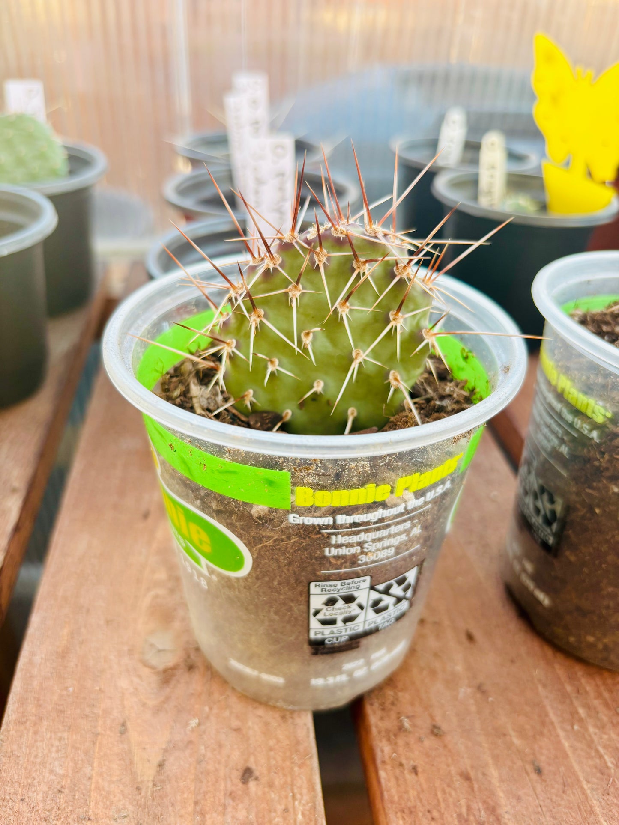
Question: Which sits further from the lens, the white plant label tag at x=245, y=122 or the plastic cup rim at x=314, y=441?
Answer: white plant label tag

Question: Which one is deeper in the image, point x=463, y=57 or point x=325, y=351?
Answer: point x=463, y=57

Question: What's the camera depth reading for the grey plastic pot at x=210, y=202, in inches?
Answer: 18.6

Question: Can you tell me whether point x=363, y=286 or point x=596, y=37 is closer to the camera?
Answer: point x=363, y=286

